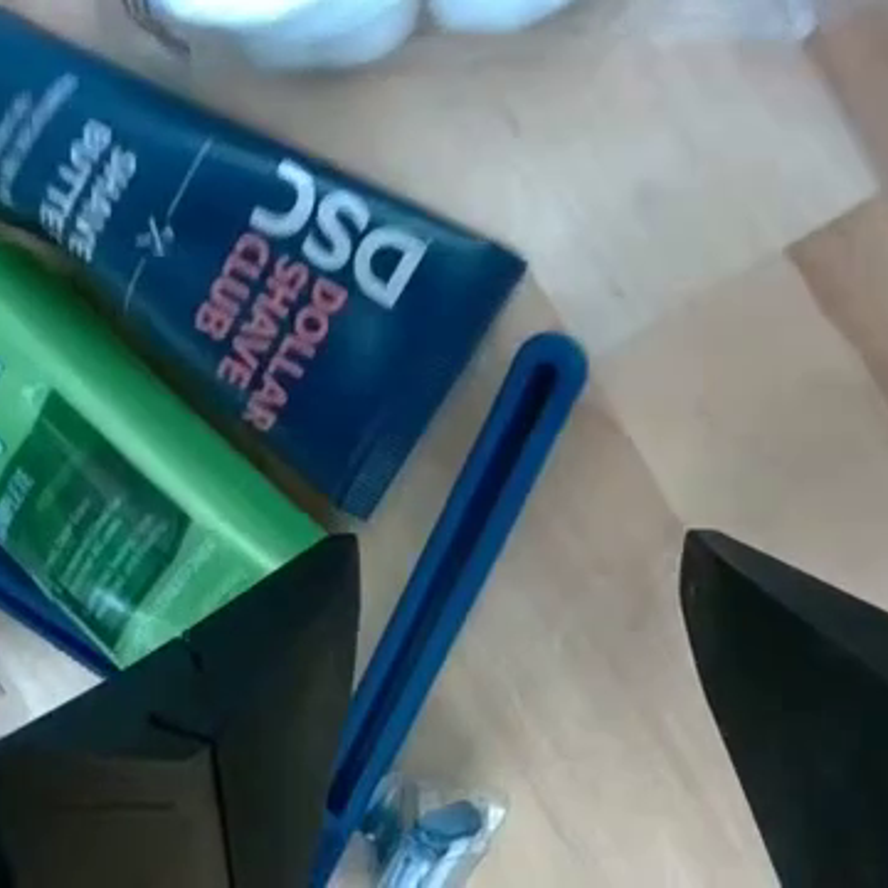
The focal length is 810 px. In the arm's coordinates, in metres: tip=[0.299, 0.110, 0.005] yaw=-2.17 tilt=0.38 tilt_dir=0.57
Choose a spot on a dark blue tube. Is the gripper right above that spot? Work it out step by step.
Dark blue tube: pixel (171, 247)
Spot straight below the gripper: (557, 553)
Offset right in the image ≈ -0.048 m
Offset up in the image ≈ 0.044 m
Image right, in the arm's axes = (cos(yaw), sin(yaw)) = (cos(-2.17), sin(-2.17)) = (-0.564, -0.826)
Image up, in the arm's axes = (-sin(yaw), cos(yaw)) = (0.826, -0.564)
Move = offset right · image right + offset up · image up = -0.048 · (-0.564, -0.826) + 0.044 · (0.826, -0.564) = (0.063, 0.015) m
Target = tip + move = (0.299, 0.110) + (0.063, 0.015) = (0.362, 0.125) m
Length of the move = √(0.063² + 0.015²) = 0.065 m
Lined up (within 0.02 m)? 0.065 ≥ 0.02, so no
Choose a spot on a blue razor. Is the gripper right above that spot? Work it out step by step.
Blue razor: pixel (445, 593)
Spot straight below the gripper: (557, 553)
Offset right in the image ≈ -0.014 m
Offset up in the image ≈ -0.005 m
Image right, in the arm's axes = (cos(yaw), sin(yaw)) = (cos(-2.17), sin(-2.17)) = (-0.564, -0.826)
Image up, in the arm's axes = (-sin(yaw), cos(yaw)) = (0.826, -0.564)
Move = offset right · image right + offset up · image up = -0.014 · (-0.564, -0.826) + (-0.005) · (0.826, -0.564) = (0.004, 0.014) m
Target = tip + move = (0.299, 0.110) + (0.004, 0.014) = (0.303, 0.124) m
Length of the move = √(0.004² + 0.014²) = 0.015 m
Lined up (within 0.02 m)? 0.015 < 0.02, so yes
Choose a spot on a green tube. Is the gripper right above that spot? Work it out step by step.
Green tube: pixel (48, 469)
Spot straight below the gripper: (557, 553)
Offset right in the image ≈ -0.069 m
Offset up in the image ≈ 0.012 m
Image right, in the arm's axes = (cos(yaw), sin(yaw)) = (cos(-2.17), sin(-2.17)) = (-0.564, -0.826)
Image up, in the arm's axes = (-sin(yaw), cos(yaw)) = (0.826, -0.564)
Move = offset right · image right + offset up · image up = -0.069 · (-0.564, -0.826) + 0.012 · (0.826, -0.564) = (0.049, 0.050) m
Target = tip + move = (0.299, 0.110) + (0.049, 0.050) = (0.348, 0.160) m
Length of the move = √(0.049² + 0.050²) = 0.070 m
Lined up (within 0.02 m)? 0.070 ≥ 0.02, so no
